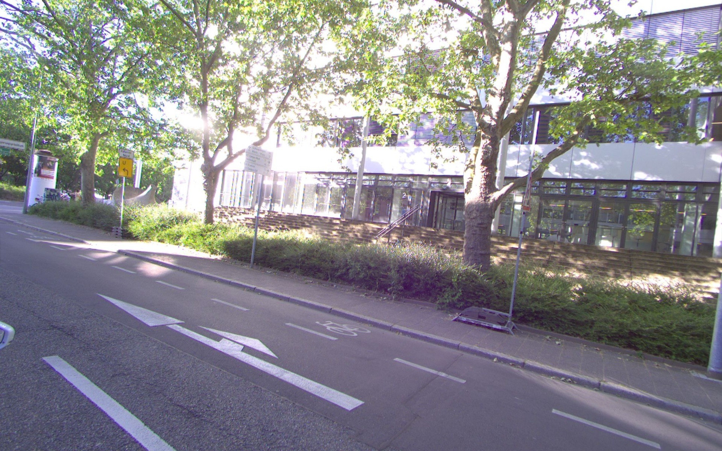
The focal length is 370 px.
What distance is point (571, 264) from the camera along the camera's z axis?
523 inches

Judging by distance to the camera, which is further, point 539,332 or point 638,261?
point 638,261

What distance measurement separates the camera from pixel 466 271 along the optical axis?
8.39m

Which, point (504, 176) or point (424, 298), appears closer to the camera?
point (424, 298)

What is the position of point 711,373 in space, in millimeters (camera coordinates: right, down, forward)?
(5443, 2072, 5789)

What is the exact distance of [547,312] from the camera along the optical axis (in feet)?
23.9

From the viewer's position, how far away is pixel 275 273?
36.2 feet

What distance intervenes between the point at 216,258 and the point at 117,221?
20.8 feet

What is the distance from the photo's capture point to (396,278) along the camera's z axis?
8.68m

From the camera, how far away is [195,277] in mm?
9547

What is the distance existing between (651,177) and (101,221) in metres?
24.8

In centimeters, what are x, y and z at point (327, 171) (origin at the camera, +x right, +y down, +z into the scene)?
(-252, -438, 2651)

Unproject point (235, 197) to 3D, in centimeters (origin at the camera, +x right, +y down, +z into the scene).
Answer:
(-1109, -320, 3239)

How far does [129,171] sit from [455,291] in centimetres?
1427

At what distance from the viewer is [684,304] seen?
736cm

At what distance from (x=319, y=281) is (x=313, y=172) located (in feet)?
60.4

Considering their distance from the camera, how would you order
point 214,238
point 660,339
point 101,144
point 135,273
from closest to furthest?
point 660,339 < point 135,273 < point 214,238 < point 101,144

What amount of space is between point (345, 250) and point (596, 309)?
670cm

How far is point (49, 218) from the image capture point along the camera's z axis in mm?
19852

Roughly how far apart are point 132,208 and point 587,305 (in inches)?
712

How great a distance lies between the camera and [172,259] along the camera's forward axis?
1137cm

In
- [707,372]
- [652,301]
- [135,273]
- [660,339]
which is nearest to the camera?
[707,372]

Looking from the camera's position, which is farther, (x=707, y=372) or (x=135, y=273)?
(x=135, y=273)
